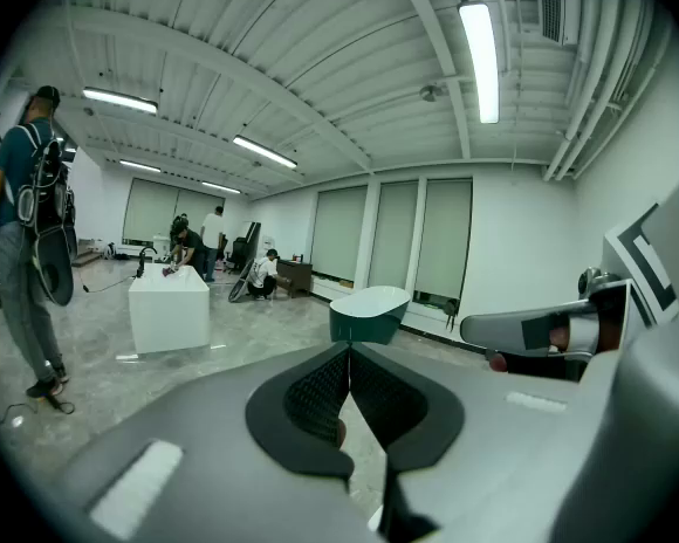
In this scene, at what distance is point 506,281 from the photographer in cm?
173.9

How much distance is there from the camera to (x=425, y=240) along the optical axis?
7.955 ft

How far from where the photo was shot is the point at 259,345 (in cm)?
134.7

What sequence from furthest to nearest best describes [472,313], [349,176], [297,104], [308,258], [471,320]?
1. [308,258]
2. [349,176]
3. [472,313]
4. [297,104]
5. [471,320]

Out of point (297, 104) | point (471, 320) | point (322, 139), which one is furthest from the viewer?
point (322, 139)

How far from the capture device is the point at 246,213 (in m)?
4.750

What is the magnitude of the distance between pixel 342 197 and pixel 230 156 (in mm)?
2501

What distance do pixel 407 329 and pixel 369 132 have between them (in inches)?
114.38

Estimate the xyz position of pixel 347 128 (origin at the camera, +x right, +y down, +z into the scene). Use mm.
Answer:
(79, -2121, 2145)

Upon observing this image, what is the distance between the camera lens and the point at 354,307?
1.687 meters

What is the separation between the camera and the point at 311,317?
2.116m

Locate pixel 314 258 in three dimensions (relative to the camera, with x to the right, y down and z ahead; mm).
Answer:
(-537, -286, 3737)

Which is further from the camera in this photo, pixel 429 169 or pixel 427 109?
pixel 429 169

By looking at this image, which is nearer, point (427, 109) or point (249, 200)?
point (427, 109)

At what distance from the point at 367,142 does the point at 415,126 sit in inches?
31.72

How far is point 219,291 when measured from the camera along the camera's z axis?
2.223 m

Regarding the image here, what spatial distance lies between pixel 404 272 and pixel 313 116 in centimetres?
264.0

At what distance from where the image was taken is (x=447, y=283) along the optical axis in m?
2.256

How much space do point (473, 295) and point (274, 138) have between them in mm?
3942

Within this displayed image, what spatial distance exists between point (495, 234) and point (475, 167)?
3.317 ft

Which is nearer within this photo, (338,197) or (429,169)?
(429,169)

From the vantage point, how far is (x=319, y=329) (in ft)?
6.070

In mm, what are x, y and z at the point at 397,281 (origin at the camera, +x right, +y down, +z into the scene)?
(926, 166, 2729)
